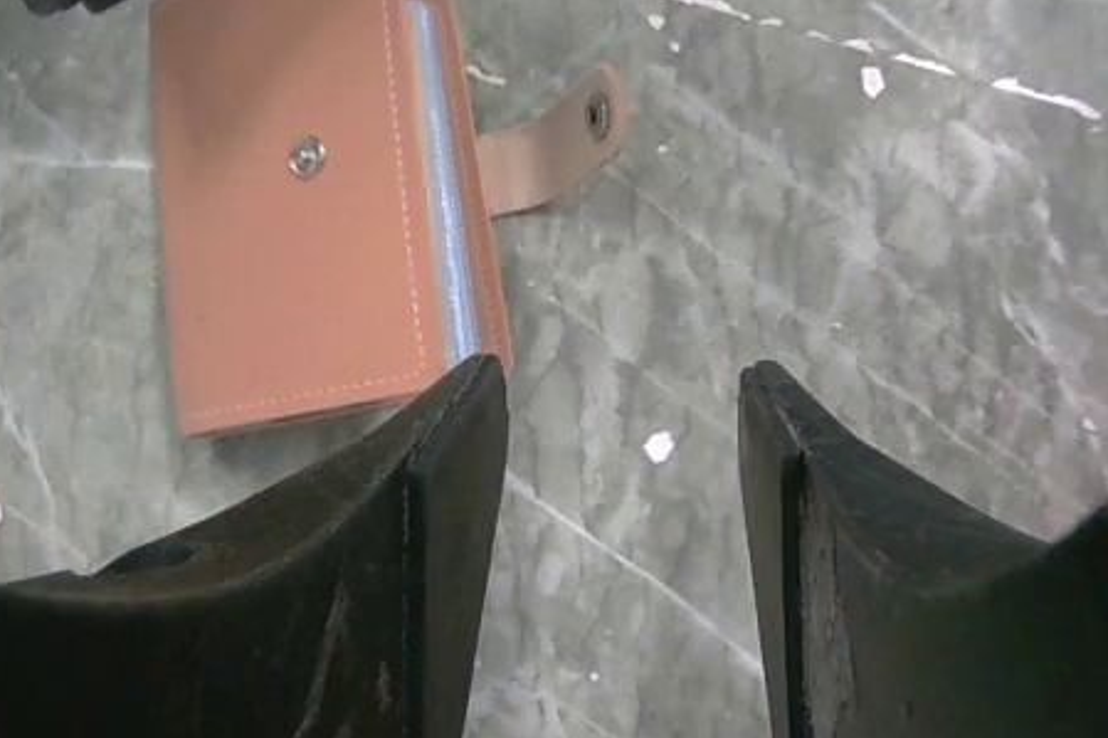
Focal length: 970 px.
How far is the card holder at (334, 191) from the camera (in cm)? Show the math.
Physical span: about 10.8 cm
Edges: (156, 185), (623, 144)
Span in pixels = sqrt((623 - 156)^2 + (185 - 144)^2) = 469 px
Depth = focal length * physical span / span in pixels = 970 * 10.8 / 469 = 22.3 cm
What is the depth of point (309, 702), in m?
0.070
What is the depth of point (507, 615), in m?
0.228
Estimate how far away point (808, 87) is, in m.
0.260
